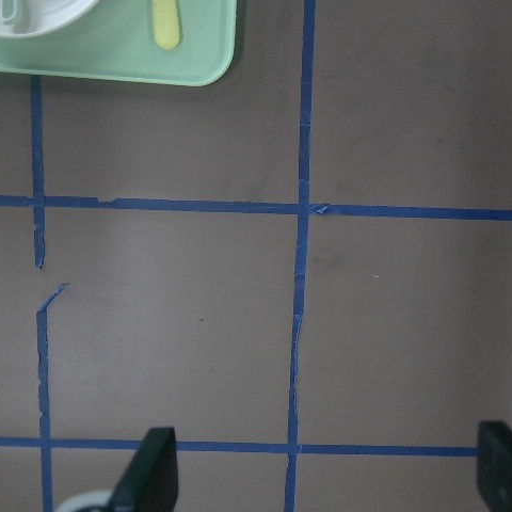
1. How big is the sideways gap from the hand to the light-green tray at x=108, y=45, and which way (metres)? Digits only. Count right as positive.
-0.174
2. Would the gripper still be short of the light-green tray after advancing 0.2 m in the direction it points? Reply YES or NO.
YES.
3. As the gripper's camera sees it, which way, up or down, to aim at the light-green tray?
up
